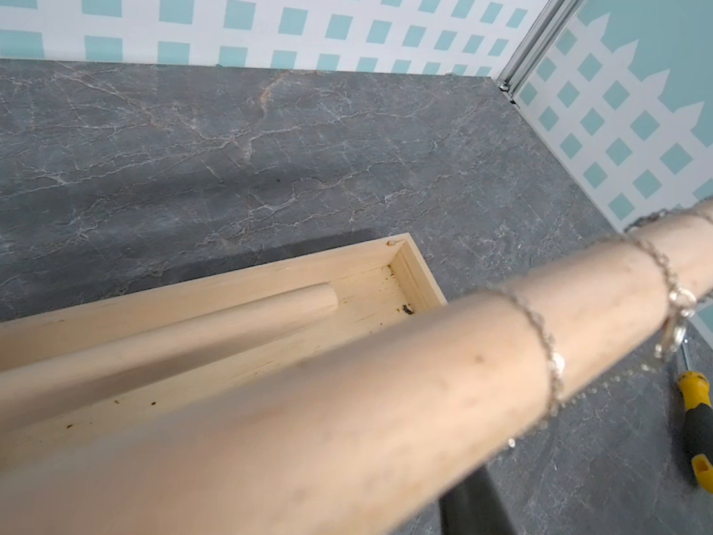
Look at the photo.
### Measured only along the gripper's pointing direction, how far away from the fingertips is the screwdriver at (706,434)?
~197 mm

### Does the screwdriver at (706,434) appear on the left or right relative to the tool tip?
Right

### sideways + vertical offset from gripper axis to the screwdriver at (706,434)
286 mm right, then 259 mm down

